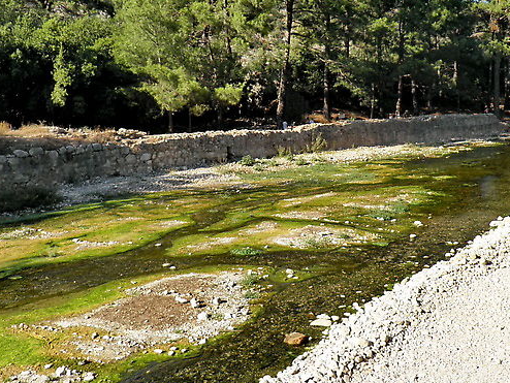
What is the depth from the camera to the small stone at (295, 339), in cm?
517.0
